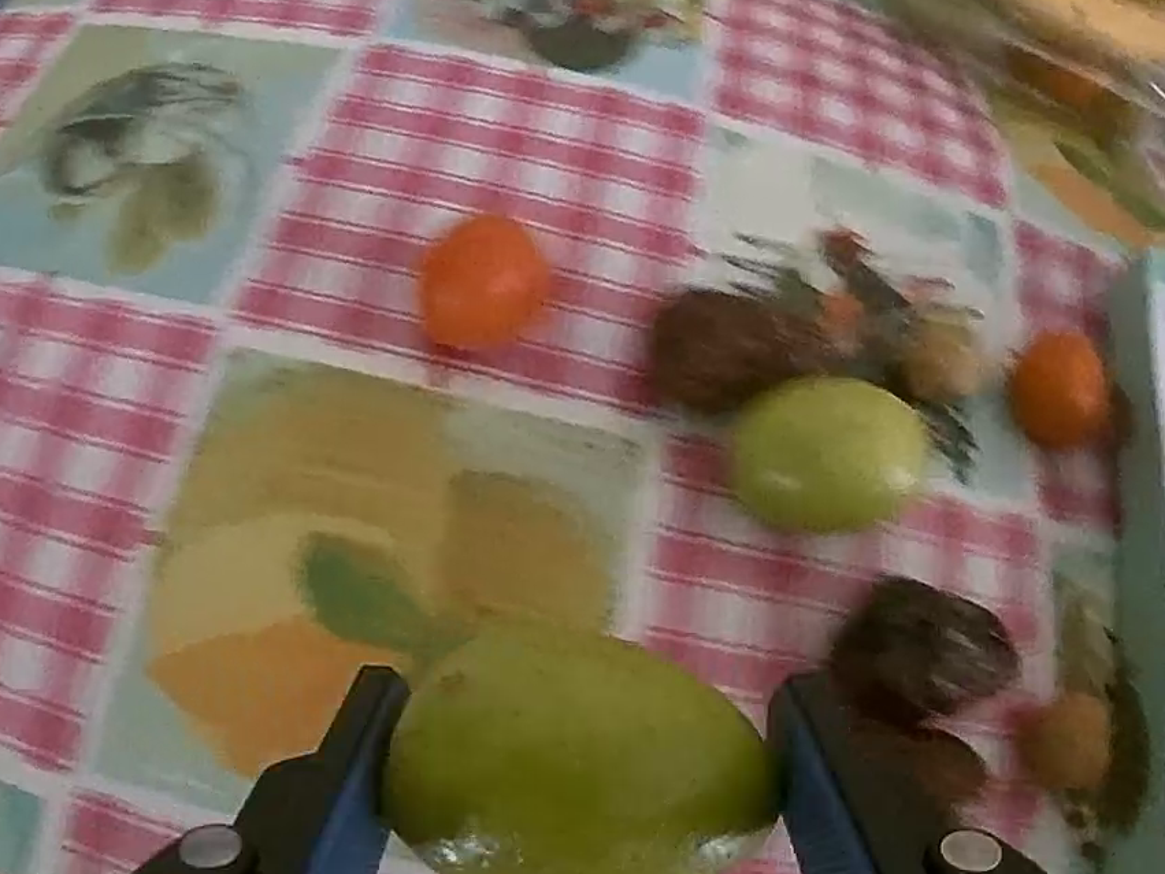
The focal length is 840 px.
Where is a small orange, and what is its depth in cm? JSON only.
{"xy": [485, 276], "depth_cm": 19.8}
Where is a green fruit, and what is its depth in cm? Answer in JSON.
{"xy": [568, 777], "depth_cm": 8.8}
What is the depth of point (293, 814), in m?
0.079
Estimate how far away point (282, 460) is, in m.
0.199
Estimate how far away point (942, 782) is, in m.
0.168
